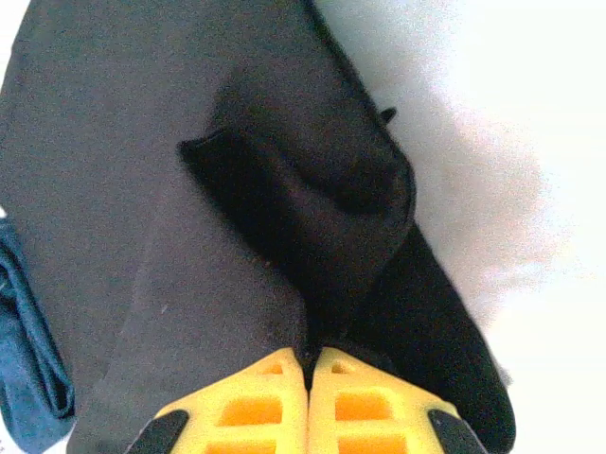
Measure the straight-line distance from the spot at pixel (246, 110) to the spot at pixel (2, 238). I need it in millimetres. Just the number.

378

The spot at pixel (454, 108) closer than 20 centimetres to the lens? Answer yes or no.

yes

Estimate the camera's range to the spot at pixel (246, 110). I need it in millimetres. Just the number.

132

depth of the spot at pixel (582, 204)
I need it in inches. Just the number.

3.2

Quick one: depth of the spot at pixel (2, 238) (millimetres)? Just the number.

374

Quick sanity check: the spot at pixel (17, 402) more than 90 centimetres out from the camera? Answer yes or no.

no

